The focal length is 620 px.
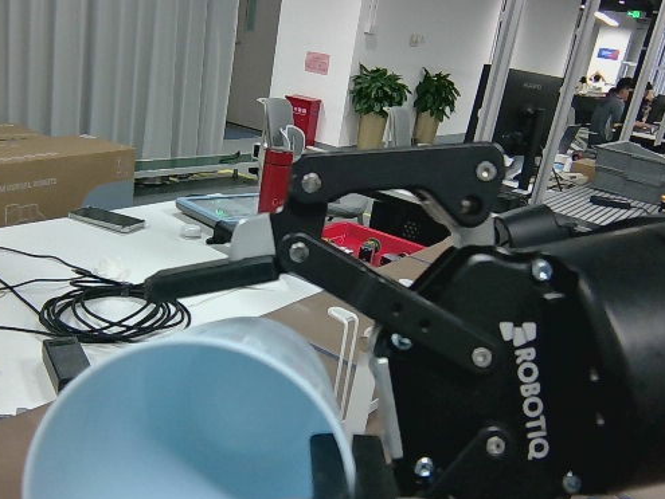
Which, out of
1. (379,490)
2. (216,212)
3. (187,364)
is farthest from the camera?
(216,212)

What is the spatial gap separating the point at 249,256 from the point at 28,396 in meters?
0.700

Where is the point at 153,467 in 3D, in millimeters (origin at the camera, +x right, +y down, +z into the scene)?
(-56, 68, 193)

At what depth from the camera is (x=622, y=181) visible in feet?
7.531

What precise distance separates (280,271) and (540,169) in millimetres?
1839

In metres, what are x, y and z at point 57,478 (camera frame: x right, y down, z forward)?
(-0.070, 0.058, 0.155)

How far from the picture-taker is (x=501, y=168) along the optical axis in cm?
17.7

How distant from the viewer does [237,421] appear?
0.706 ft

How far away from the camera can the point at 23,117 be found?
11.718ft

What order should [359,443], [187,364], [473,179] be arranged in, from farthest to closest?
[187,364]
[473,179]
[359,443]

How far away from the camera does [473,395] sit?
0.587 feet

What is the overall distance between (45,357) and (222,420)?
27.15 inches

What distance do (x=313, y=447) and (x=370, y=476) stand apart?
0.020 metres

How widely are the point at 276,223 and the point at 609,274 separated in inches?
3.56

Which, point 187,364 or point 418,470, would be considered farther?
point 187,364

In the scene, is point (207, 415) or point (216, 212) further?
point (216, 212)

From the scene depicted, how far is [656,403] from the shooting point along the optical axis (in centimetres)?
15.7

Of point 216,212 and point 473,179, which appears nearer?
point 473,179

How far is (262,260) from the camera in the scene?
0.564ft

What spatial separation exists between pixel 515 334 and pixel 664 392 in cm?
3.9

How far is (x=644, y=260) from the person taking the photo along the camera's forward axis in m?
0.171

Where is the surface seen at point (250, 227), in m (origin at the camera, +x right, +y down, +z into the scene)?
(-0.023, -0.006, 0.175)

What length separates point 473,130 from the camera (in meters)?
2.120
